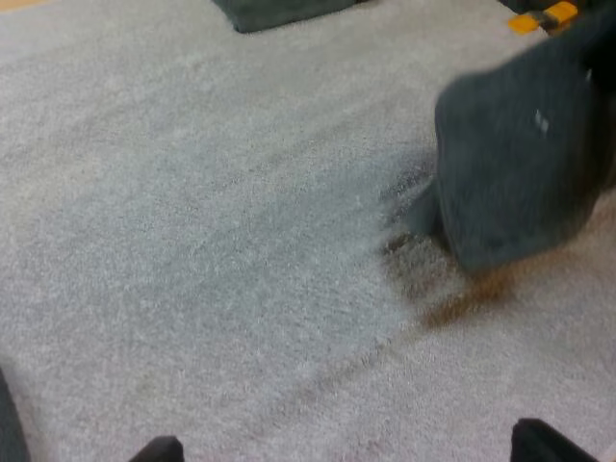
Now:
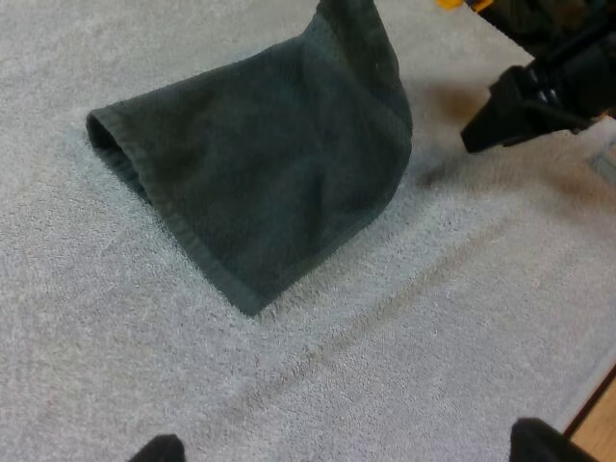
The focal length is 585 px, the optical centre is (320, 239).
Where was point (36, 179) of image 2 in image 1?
[137, 179]
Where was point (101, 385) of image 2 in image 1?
[183, 350]
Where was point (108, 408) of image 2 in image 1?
[188, 370]
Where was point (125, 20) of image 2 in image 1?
[217, 49]
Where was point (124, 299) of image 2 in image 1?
[206, 280]
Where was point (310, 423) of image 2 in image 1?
[369, 398]
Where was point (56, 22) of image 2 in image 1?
[159, 52]
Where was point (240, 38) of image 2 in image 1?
[317, 60]
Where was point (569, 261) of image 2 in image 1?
out of view
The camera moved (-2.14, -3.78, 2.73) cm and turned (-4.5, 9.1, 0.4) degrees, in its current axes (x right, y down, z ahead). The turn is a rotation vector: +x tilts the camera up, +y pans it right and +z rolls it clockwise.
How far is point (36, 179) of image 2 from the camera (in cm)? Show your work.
Same point in image 1: (137, 179)
Lens distortion: small
Without the rotation = (137, 179) rotated by (4.5, -9.1, -0.4) degrees = (25, 128)
Shift in y = 128 − 179 = -51 px
Pixels from centre = 128 − 239 = -111 px
Depth = (focal length × move down − pixels from centre × move ahead) ÷ shift = (585 × (-3.78) − (-111) × 2.73) ÷ (-51) = (-2211.3 − (-303.03)) ÷ (-51) = -1908.27 ÷ (-51) = 37.4 cm
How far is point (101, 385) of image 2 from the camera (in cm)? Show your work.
Same point in image 1: (183, 350)
Lens distortion: small
Without the rotation = (183, 350) rotated by (4.5, -9.1, -0.4) degrees = (83, 309)
Shift in y = 309 − 385 = -76 px
Pixels from centre = 309 − 239 = 70 px
Depth = (focal length × move down − pixels from centre × move ahead) ÷ shift = (585 × (-3.78) − 70 × 2.73) ÷ (-76) = (-2211.3 − 191.1) ÷ (-76) = -2402.4 ÷ (-76) = 31.6 cm
